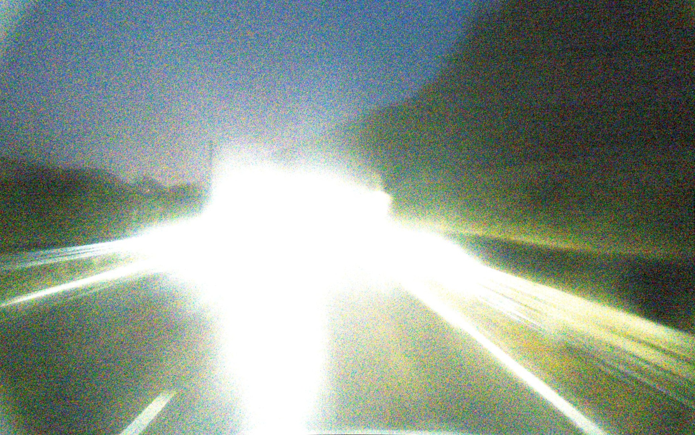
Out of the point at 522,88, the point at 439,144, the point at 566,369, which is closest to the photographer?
the point at 566,369

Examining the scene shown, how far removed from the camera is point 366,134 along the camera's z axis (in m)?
39.8

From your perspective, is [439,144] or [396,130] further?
[439,144]

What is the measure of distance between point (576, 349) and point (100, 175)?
1586 cm

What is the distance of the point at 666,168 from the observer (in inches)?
544

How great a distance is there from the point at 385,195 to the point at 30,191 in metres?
28.0

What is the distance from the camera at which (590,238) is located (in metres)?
12.2

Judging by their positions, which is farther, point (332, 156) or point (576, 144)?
point (332, 156)

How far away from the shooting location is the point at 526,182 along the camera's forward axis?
2468 cm

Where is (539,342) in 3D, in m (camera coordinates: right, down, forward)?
(2.21, 1.45, 6.92)

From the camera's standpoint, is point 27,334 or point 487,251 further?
point 487,251

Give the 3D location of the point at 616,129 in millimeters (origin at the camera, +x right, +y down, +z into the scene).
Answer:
(14779, -4495, 32776)

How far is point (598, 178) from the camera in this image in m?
17.5

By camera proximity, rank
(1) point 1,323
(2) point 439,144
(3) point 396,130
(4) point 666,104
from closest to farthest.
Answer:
(1) point 1,323 → (4) point 666,104 → (3) point 396,130 → (2) point 439,144

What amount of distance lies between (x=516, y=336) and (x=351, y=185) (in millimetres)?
32883

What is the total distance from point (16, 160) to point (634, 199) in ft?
50.1

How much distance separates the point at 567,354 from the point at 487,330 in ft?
5.56

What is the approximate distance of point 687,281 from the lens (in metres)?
8.37

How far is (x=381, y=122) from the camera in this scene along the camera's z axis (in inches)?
1554

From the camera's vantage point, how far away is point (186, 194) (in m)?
30.4

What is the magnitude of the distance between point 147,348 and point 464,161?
54.3m

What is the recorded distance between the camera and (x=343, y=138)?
39.7 m

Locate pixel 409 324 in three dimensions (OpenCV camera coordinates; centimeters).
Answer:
(84, 156, 866)
